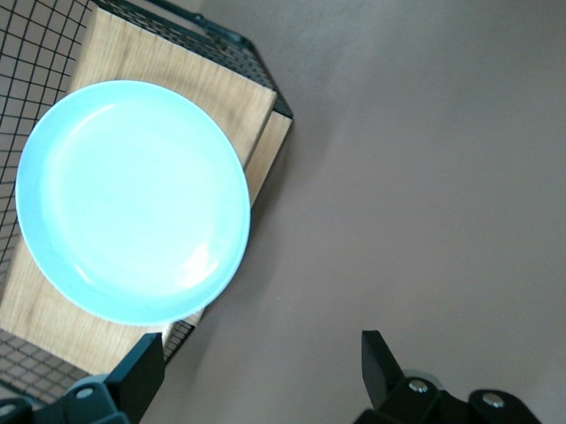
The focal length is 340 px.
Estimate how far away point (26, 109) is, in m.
0.44
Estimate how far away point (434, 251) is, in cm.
41.2
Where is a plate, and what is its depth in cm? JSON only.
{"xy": [133, 198], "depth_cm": 26.8}
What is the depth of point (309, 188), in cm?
41.5
